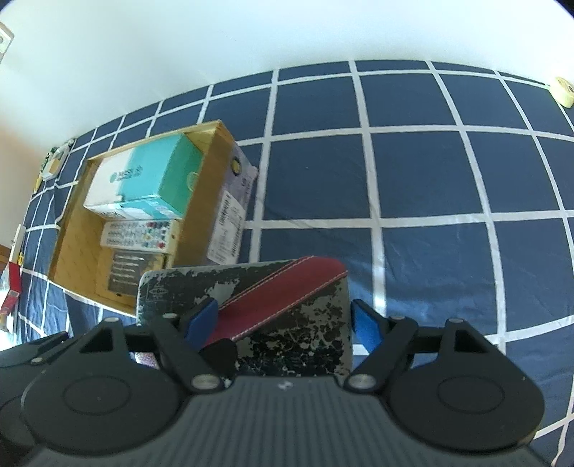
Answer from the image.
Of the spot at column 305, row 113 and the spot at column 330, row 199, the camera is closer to the spot at column 330, row 199.
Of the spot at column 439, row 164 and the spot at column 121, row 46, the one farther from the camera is the spot at column 121, row 46.
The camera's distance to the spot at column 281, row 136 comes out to 41.2 centimeters.
